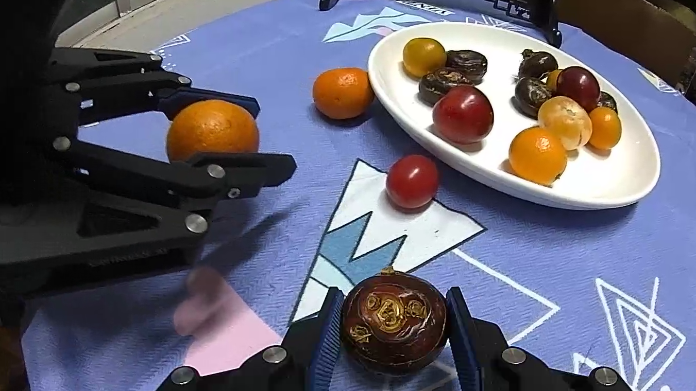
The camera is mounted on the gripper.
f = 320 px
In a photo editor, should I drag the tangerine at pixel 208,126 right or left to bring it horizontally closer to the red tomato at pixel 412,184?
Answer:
right
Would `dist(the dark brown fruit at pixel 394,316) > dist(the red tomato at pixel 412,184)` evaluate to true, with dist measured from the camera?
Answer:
no
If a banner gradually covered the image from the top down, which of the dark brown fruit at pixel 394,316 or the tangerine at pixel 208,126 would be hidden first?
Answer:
the tangerine
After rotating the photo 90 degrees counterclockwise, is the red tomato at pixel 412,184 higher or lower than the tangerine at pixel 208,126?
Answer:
higher
